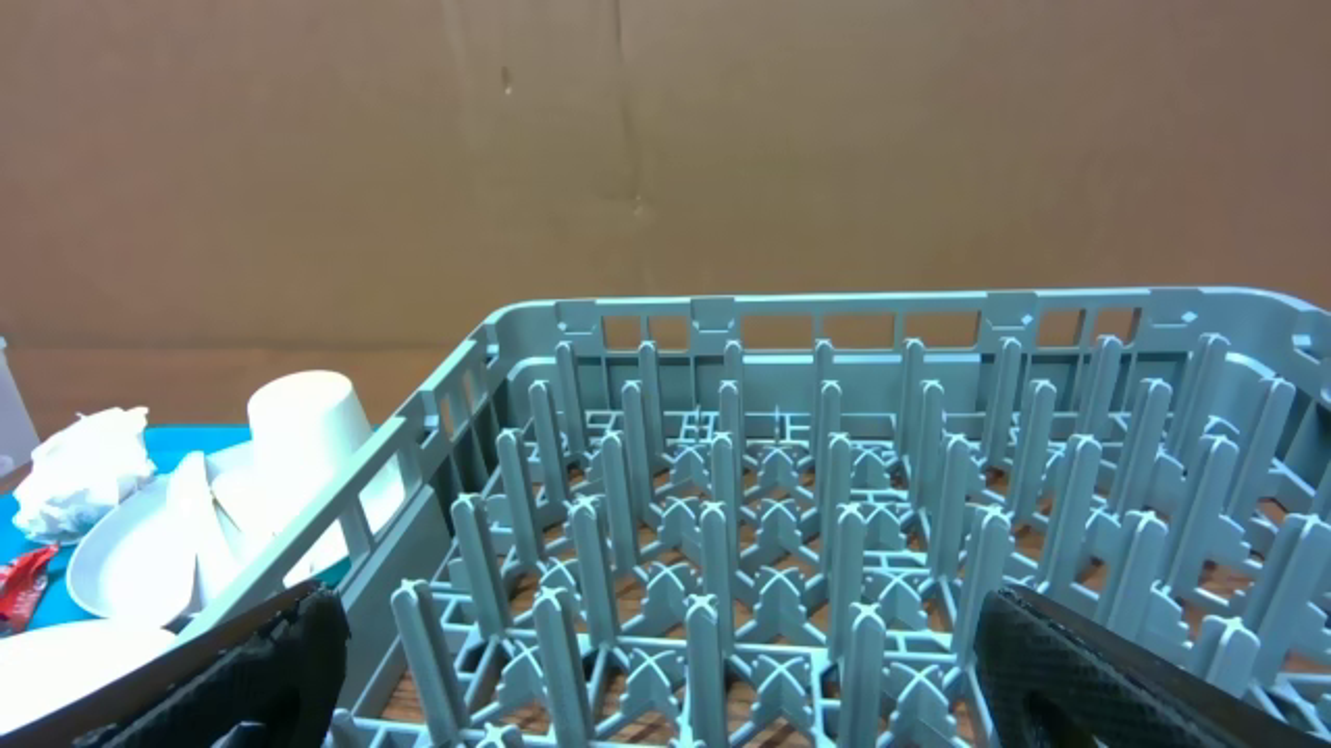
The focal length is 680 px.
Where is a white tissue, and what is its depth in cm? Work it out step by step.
Pixel: (90, 464)
Endpoints: (54, 436), (113, 506)
Span in the image = sqrt((113 - 54)^2 + (506 - 436)^2) = 92 px
True span ≈ 5.8 cm
Depth = focal length * true span / span in the image = 680 * 5.8 / 92 = 42.9 cm
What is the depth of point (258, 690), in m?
0.076
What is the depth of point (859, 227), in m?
0.576
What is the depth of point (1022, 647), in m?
0.084
